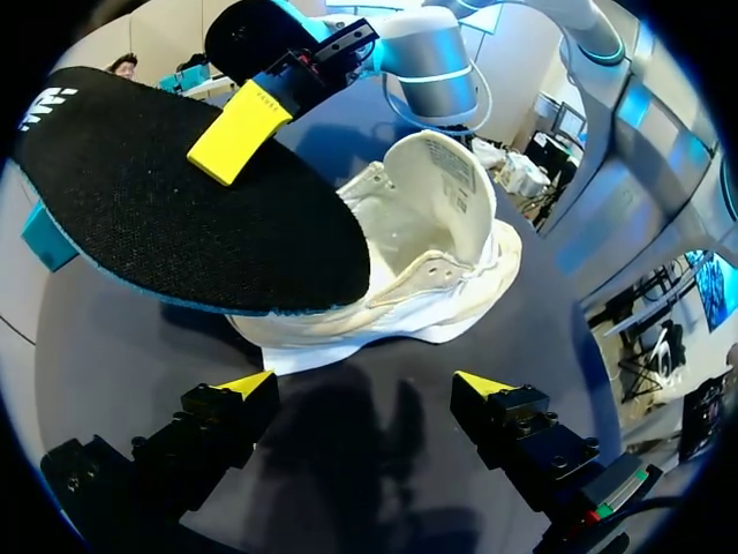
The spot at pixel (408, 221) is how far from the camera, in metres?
0.182 metres
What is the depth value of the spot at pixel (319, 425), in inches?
6.7 inches
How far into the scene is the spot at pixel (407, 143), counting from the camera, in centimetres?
11.8 centimetres
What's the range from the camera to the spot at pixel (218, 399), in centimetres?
6.2 centimetres
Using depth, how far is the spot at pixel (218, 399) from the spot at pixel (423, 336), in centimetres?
17.9 centimetres
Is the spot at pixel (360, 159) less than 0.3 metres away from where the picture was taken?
No
